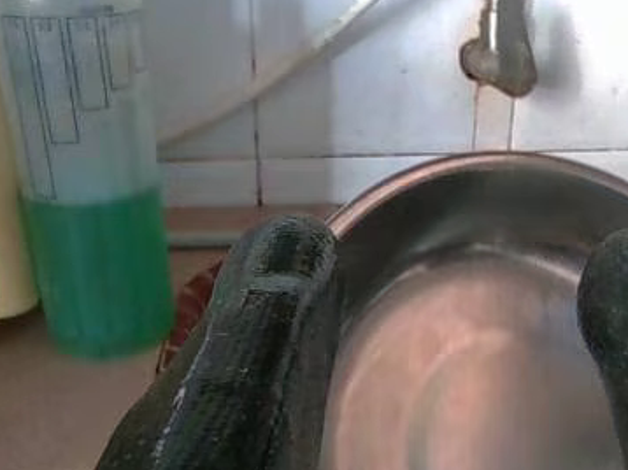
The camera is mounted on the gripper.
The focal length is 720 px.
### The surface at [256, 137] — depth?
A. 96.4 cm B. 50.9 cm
B

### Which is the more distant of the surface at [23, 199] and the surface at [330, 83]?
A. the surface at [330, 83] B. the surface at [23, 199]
A

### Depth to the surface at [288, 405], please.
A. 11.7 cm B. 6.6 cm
B

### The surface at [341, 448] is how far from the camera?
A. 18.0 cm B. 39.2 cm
A

